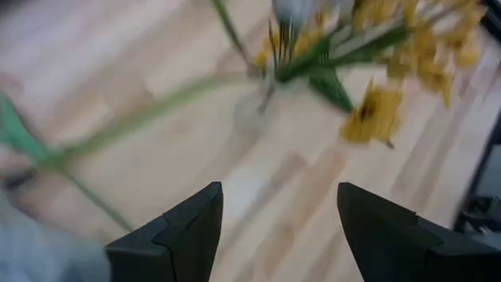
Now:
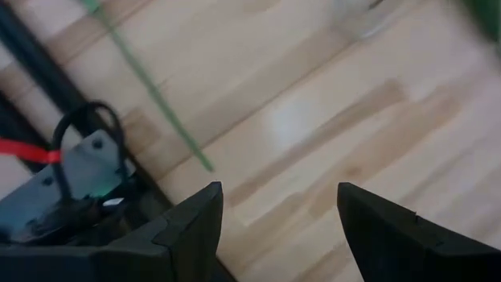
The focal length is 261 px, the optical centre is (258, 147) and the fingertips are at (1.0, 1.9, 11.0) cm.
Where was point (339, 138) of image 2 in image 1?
[268, 206]
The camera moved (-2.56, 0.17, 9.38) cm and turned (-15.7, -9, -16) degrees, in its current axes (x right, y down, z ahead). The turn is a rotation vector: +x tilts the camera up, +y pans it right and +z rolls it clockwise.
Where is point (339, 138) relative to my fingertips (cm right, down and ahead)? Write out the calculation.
Same point in image 1: (268, 206)
Lens distortion: small
Corrected for the turn = (268, 206) rotated by (15.7, 9, 16) degrees = (302, 141)
Parallax in x = 302 - 339 = -37 px
Pixels from centre = 302 - 258 = 44 px
Depth = (focal length · move right - pixels from centre · move ahead) / parallax = (261 · (-2.56) - 44 · 9.38) / (-37) = (-668.16 - 412.72) / (-37) = -1080.88 / (-37) = 29.2 cm
Right of the camera = (x - centre x) · depth / focal length = (339 - 258) · 29.2 / 261 = 9.1 cm
Down from the camera = (y - centre y) · depth / focal length = (138 - 147) · 29.2 / 261 = -1.0 cm
Offset = (right, down, depth) - fingertips = (9.1, -1.0, 29.2) - (1.0, 1.9, 11.0) = (8.1, -2.9, 18.2) cm
Is that point where the fingertips would close? no
